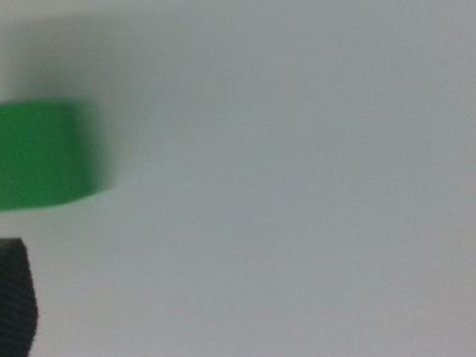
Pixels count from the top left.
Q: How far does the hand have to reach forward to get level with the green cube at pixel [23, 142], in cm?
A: 13.5 centimeters
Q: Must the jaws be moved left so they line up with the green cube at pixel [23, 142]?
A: Yes
